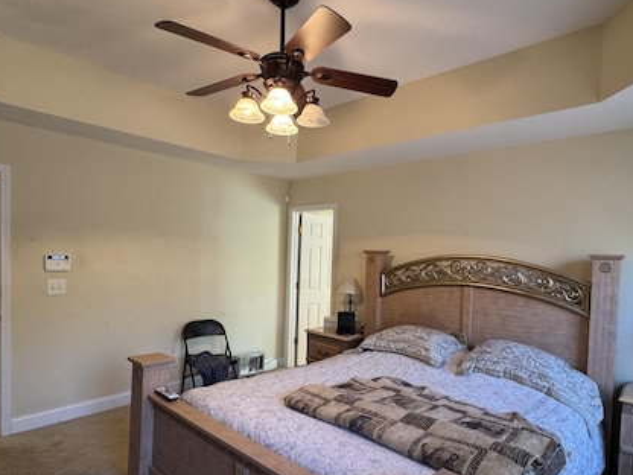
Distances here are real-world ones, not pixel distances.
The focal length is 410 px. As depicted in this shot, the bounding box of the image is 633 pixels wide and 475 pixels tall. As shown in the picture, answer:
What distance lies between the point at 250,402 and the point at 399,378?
1.03 meters

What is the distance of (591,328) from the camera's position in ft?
8.45

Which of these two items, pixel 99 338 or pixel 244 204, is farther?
pixel 244 204

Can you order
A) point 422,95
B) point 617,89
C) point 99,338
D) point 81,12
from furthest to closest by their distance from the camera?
point 99,338 → point 422,95 → point 81,12 → point 617,89

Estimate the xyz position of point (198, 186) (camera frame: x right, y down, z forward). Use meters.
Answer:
(-1.19, -0.50, 4.41)

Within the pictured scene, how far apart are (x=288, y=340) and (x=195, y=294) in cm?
130

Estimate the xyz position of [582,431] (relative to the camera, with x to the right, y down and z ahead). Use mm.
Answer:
(1421, 1038, 2008)

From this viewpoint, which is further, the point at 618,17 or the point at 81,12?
the point at 81,12

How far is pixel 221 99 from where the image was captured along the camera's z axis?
12.5 ft

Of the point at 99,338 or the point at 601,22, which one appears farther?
the point at 99,338

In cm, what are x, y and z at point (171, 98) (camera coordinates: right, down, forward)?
(-122, -117, 375)

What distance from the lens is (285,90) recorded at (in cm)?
197

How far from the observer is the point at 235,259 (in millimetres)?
4735

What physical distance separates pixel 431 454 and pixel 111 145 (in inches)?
144

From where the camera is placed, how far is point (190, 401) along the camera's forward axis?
7.53 ft

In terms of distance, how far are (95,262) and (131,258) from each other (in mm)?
306

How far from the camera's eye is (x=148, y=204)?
409cm

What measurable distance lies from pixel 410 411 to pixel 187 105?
10.5 ft

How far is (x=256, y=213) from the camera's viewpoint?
4890 millimetres

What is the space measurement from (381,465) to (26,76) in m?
3.29

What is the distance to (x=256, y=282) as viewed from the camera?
4922 millimetres

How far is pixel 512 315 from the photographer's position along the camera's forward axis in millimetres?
2996

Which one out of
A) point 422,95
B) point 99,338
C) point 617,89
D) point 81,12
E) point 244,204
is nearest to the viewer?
point 617,89
